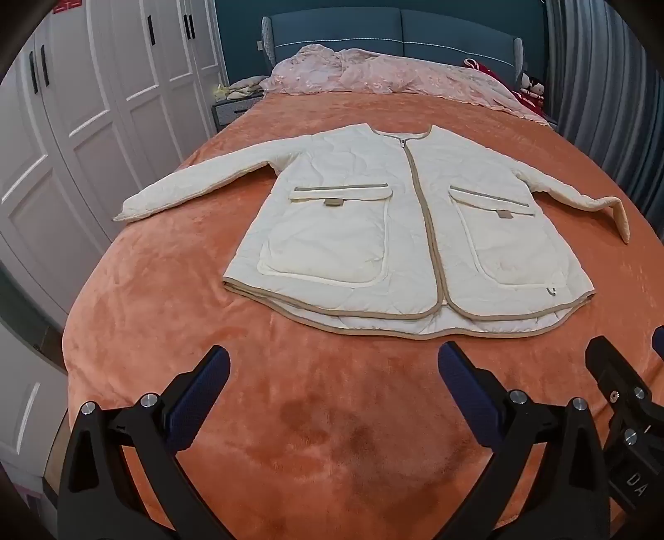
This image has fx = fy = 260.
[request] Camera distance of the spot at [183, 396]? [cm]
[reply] It's roughly 6.9 centimetres from the lens.
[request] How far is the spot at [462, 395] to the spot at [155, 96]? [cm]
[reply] 167.1 centimetres
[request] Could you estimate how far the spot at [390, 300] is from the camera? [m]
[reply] That's 0.254 metres.
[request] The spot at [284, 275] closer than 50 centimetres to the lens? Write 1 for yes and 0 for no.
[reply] 1
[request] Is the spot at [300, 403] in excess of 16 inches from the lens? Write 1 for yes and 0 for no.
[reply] 0
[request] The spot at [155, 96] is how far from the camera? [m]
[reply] About 0.908 metres from the camera.
